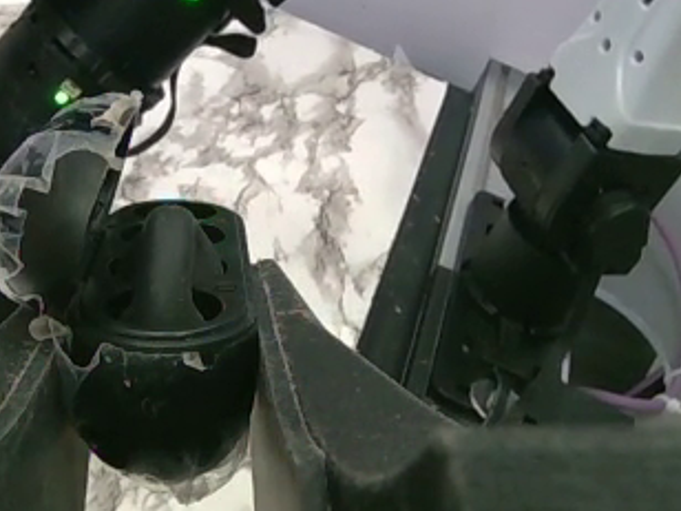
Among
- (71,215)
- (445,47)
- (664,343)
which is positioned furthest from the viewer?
(445,47)

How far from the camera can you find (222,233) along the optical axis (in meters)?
0.127

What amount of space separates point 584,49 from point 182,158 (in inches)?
9.71

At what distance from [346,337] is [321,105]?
22.4 cm

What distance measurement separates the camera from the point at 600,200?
0.447 metres

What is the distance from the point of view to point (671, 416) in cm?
53.1

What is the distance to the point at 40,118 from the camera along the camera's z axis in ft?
0.955

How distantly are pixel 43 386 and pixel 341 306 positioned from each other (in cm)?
40.9

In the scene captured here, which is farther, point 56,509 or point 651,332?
point 651,332

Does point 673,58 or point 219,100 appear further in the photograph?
point 219,100

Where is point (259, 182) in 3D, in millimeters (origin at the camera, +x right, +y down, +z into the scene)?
(-52, -47, 553)

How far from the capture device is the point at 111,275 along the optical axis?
0.340ft

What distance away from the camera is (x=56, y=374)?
101 mm

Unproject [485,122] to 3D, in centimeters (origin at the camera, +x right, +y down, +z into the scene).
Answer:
(11.4, -10.7, 71.2)

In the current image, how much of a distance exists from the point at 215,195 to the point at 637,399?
0.272 metres

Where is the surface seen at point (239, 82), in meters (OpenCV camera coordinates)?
(-0.074, -0.127, 0.628)

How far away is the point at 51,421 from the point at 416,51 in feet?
2.385

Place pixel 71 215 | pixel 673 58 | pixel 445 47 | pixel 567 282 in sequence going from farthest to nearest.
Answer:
pixel 445 47, pixel 567 282, pixel 673 58, pixel 71 215

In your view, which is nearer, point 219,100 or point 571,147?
point 571,147

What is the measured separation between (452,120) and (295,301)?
59.4 cm

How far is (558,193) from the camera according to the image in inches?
17.65

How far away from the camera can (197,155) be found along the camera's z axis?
550mm

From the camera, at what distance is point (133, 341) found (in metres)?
0.098
